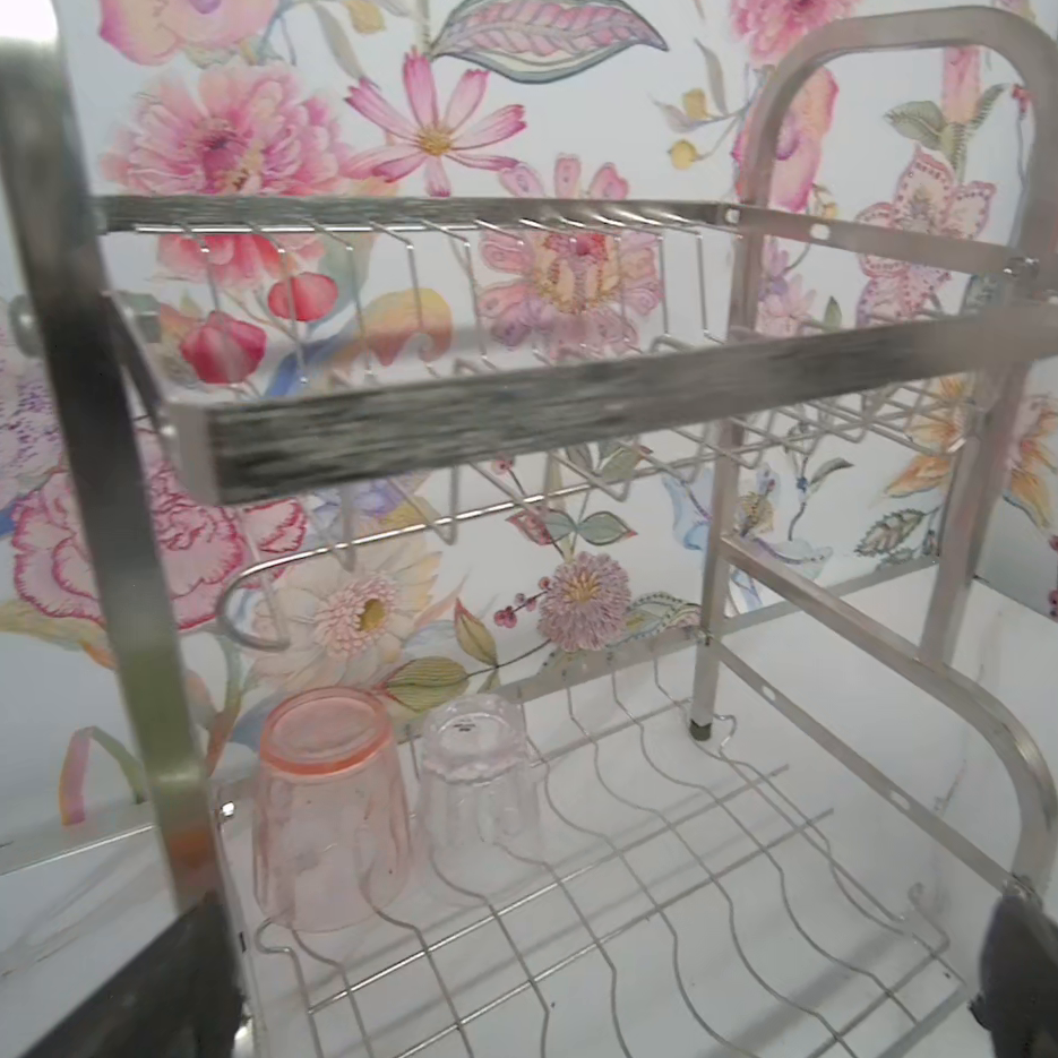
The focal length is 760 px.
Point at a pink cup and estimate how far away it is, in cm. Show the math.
Position in the image: (337, 806)
Opposite edges: (253, 821), (411, 817)
Apparent span = √((411 - 253)² + (821 - 817)²) = 158 px
True span ≈ 6.7 cm
Depth = focal length × true span / apparent span = 760 × 6.7 / 158 = 32.2 cm
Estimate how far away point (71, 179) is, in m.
0.125
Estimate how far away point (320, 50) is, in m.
0.416
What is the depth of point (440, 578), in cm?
56.6
